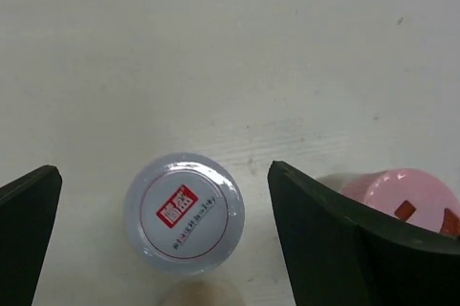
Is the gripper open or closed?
The gripper is open.
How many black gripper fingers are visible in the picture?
Two fingers
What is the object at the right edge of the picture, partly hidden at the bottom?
A round pink object with reddish-brown markings
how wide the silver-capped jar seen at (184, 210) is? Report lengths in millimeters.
60 mm.
